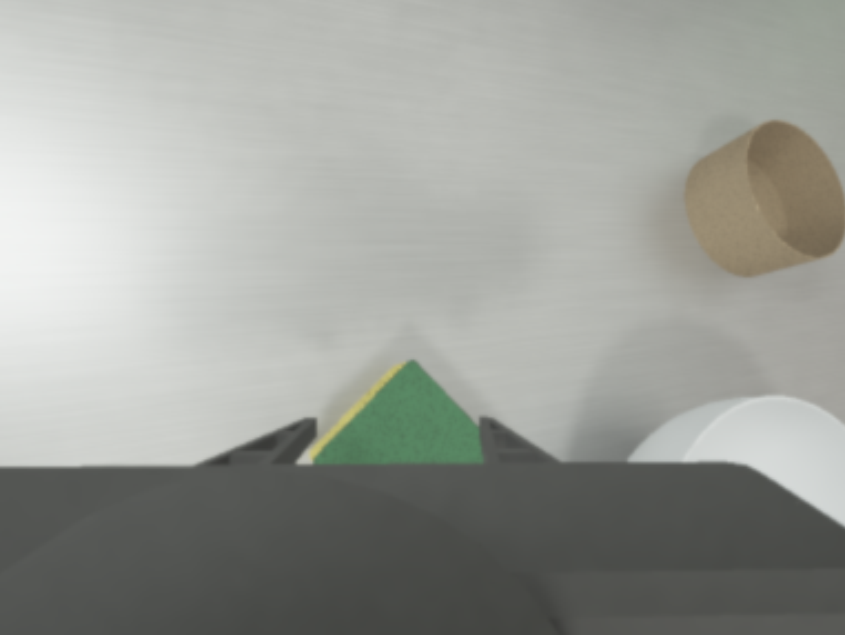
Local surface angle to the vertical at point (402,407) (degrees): 90°
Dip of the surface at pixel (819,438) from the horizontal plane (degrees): 83°
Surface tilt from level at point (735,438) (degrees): 52°
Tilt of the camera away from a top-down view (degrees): 19°
